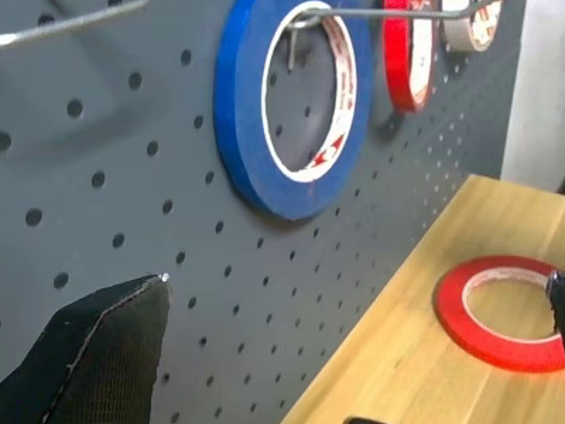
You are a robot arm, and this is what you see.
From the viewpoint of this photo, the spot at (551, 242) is 446 millimetres away.
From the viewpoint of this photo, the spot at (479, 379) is 338 millimetres away.
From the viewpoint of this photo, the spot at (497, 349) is 347 millimetres away.
